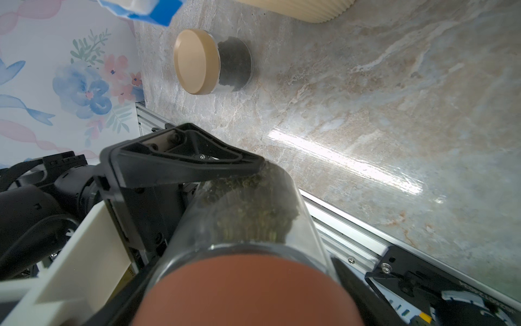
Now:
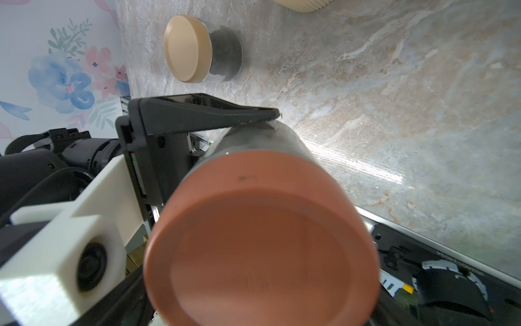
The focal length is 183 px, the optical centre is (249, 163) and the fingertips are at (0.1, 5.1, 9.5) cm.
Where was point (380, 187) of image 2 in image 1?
[395, 206]
